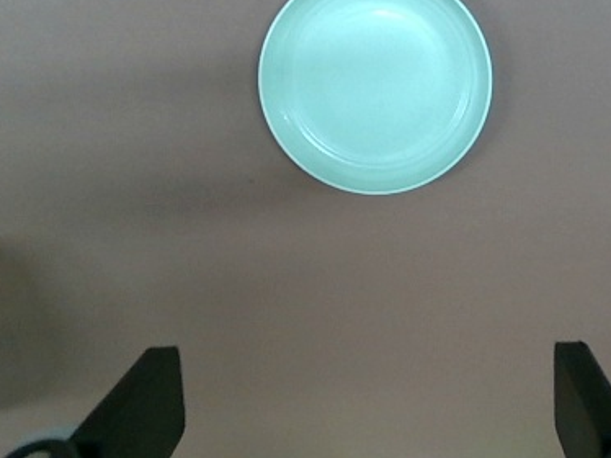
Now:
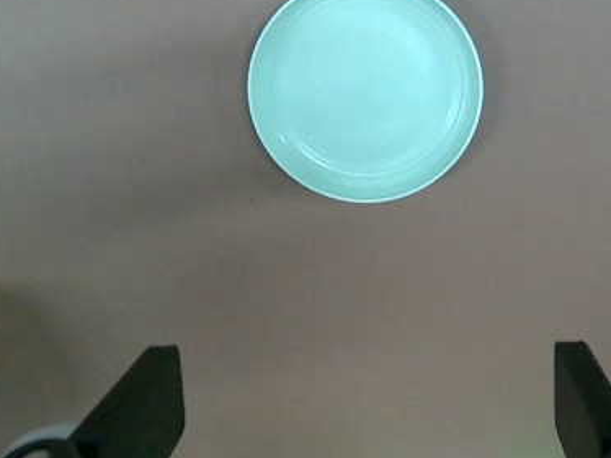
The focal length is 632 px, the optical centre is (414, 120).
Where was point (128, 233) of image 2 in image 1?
[125, 201]
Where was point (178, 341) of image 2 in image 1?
[163, 316]
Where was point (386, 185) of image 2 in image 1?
[386, 178]
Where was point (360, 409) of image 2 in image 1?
[337, 405]
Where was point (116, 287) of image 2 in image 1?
[107, 254]
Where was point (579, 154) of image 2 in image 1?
[581, 167]
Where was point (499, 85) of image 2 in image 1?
[508, 90]
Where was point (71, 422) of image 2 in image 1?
[45, 388]
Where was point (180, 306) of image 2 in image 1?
[168, 281]
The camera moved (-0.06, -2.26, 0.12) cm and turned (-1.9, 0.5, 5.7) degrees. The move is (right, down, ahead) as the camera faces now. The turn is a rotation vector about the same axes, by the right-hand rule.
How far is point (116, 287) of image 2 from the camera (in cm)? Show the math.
In image 1: (107, 254)
Lens distortion: small
With the camera's turn undone = (107, 254) rotated by (1.9, -0.5, -5.7) degrees = (116, 263)
Shift in y = 263 − 287 = -24 px
Pixels from centre = 263 − 120 = 143 px
Depth = (focal length × move down − pixels from centre × move ahead) ÷ shift = (632 × (-2.26) − 143 × 0.12) ÷ (-24) = (-1428.32 − 17.16) ÷ (-24) = -1445.48 ÷ (-24) = 60.2 cm
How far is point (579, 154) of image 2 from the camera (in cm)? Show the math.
In image 1: (581, 167)
Lens distortion: small
With the camera's turn undone = (581, 167) rotated by (1.9, -0.5, -5.7) degrees = (578, 129)
Shift in y = 129 − 154 = -25 px
Pixels from centre = 129 − 120 = 9 px
Depth = (focal length × move down − pixels from centre × move ahead) ÷ shift = (632 × (-2.26) − 9 × 0.12) ÷ (-25) = (-1428.32 − 1.08) ÷ (-25) = -1429.4 ÷ (-25) = 57.2 cm
